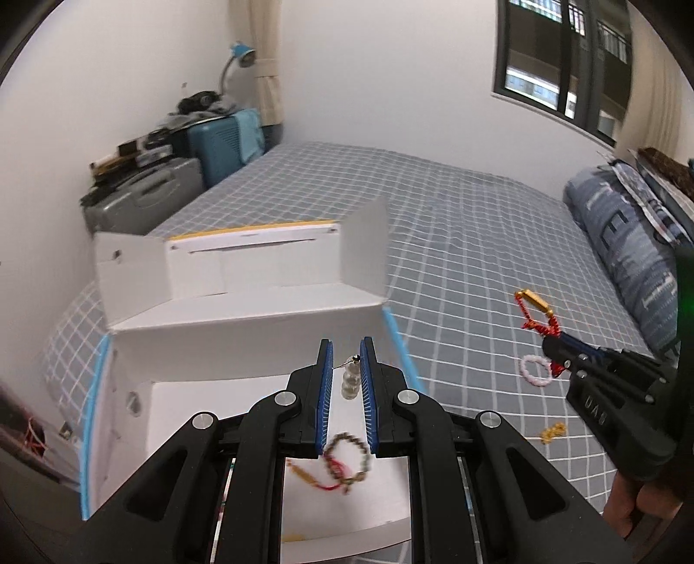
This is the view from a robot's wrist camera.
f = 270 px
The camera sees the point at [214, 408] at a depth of 28.8 centimetres.
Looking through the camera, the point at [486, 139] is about 90.3 centimetres away.
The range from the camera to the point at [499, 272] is 57.1 centimetres.
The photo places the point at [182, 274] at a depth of 43.5 centimetres.
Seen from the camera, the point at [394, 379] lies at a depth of 8.9 centimetres.
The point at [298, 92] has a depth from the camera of 100.9 centimetres.
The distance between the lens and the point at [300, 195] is 80.9 centimetres.
